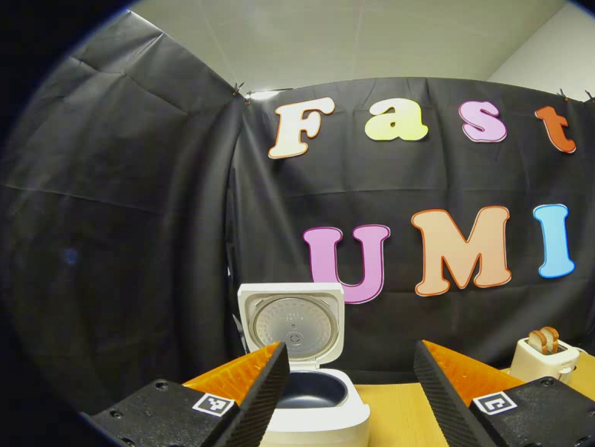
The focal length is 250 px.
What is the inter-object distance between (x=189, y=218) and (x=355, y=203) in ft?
1.957

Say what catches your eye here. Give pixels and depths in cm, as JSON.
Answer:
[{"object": "rice cooker", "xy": [315, 414], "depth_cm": 28.0}]

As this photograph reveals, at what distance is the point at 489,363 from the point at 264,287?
0.836m

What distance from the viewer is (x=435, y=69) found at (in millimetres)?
1652

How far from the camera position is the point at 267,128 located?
1.068 meters

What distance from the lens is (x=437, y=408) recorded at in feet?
0.225

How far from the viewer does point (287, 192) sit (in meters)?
0.979

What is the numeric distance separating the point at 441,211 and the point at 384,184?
8.90 inches

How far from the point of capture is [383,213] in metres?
0.797

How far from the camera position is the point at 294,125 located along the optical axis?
1.023 m

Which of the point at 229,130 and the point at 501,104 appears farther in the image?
the point at 229,130

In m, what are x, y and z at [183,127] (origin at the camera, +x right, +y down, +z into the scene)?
(-0.427, -0.382, 0.755)

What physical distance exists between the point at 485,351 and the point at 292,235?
2.905ft

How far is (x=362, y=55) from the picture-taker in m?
1.452

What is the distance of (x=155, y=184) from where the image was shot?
64.9 centimetres

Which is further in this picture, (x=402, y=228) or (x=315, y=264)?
(x=315, y=264)

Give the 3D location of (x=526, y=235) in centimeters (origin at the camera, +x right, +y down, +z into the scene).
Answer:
(76.8, 3.5, 56.3)
